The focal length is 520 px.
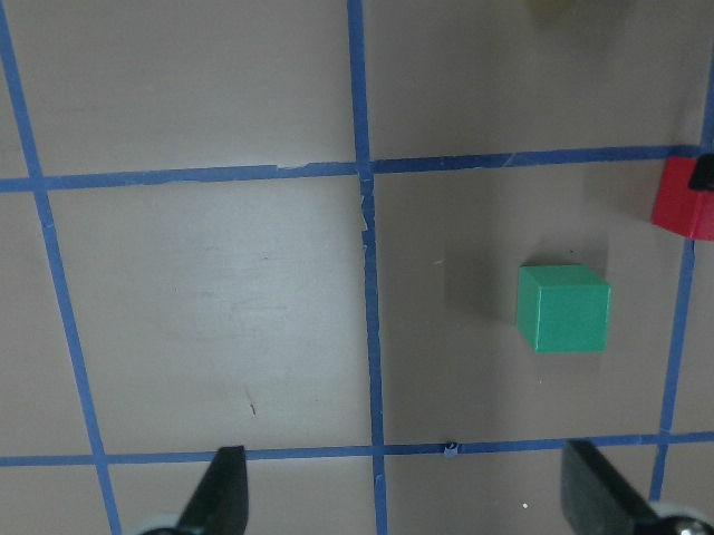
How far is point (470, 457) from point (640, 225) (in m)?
0.233

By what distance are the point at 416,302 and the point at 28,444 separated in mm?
356

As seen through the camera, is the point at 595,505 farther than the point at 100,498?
No

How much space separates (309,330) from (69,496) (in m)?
0.273

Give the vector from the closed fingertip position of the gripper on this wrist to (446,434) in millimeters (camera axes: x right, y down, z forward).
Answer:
(61, 82, 277)

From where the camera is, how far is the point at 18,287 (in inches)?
15.85

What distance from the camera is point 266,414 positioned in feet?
1.423

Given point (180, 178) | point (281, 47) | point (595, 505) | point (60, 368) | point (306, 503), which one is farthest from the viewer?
point (306, 503)

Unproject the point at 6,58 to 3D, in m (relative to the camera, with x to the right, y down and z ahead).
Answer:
(-0.243, -0.145, 0.353)

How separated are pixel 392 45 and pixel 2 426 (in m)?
0.444

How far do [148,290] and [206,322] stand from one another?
51 millimetres

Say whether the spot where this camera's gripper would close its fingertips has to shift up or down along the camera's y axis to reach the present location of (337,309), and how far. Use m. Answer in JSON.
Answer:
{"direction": "up", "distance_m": 0.026}

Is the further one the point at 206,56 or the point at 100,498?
the point at 100,498

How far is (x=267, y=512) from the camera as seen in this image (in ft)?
1.518

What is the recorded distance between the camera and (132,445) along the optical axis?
44.4 centimetres

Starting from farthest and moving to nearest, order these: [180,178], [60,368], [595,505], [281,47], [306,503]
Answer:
1. [306,503]
2. [60,368]
3. [180,178]
4. [281,47]
5. [595,505]

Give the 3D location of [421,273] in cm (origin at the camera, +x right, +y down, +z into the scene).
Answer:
(4.7, 0.3, 39.6)

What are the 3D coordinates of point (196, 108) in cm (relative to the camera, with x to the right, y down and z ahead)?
(-11.4, -11.3, 36.2)

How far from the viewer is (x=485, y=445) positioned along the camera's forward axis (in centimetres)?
43.9

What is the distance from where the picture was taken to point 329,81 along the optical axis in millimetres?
356

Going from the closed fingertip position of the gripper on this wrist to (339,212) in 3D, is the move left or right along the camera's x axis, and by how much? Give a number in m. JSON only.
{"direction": "left", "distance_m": 0.027}

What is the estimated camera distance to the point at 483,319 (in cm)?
40.6

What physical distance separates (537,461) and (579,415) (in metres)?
0.055

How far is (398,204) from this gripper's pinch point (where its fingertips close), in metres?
0.245

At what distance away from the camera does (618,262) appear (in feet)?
1.283

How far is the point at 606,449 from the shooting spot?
0.439 metres

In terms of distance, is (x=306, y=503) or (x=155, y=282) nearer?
(x=155, y=282)
